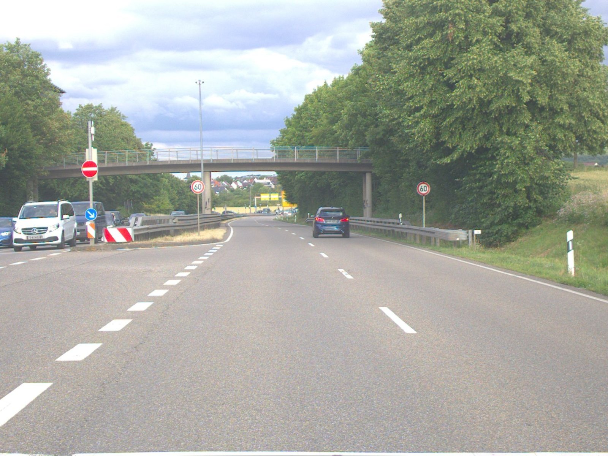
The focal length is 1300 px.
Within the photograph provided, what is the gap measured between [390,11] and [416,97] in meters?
8.82

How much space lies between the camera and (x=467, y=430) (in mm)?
8901

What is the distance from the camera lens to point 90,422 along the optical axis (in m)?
9.19

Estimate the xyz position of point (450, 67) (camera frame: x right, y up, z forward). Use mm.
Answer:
(5625, 6142, 50261)

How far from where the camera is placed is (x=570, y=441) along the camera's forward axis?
8.45 meters

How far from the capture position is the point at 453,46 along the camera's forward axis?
49.8 m

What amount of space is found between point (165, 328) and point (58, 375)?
4649 mm

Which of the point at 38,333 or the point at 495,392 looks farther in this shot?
the point at 38,333

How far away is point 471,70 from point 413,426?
41141mm

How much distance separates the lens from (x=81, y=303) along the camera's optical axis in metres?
20.2

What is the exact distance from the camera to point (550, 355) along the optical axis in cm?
1353

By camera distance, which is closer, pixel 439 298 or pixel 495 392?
pixel 495 392

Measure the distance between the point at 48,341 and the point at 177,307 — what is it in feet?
16.3

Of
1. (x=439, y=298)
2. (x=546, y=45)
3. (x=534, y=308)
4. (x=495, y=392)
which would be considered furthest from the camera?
(x=546, y=45)

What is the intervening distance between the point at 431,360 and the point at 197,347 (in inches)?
102

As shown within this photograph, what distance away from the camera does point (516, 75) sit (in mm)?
49284

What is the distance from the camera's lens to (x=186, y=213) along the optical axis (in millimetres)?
68946

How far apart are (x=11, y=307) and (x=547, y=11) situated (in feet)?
118

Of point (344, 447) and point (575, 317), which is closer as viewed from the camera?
point (344, 447)

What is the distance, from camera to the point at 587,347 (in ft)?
46.3

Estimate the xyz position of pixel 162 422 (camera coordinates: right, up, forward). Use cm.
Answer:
(-100, -137, 924)

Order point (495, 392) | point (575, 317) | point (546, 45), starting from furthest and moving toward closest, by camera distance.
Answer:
point (546, 45) → point (575, 317) → point (495, 392)

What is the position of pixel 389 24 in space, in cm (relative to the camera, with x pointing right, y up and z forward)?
(388, 918, 5908)
